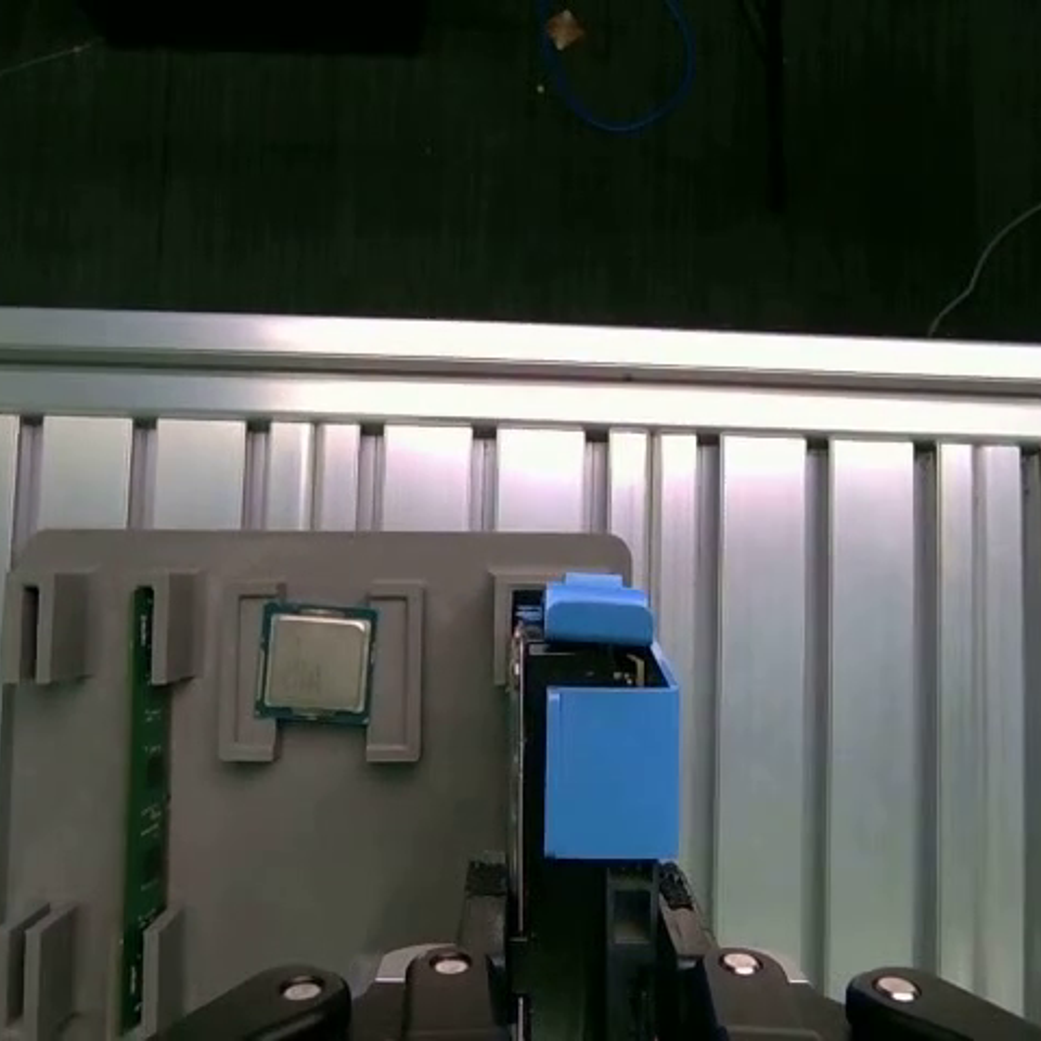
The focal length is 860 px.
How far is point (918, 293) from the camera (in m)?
1.144
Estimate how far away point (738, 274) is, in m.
1.132
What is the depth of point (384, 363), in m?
0.301
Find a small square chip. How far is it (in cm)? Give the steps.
Position in the image: (317, 649)
Endpoints: (311, 721), (320, 606)
Size in pixels = √((320 - 311)² + (721 - 606)²) = 115 px
Real size ≈ 3.7 cm
Depth = focal length · real size / size in pixels = 860 · 3.7 / 115 = 27.7 cm
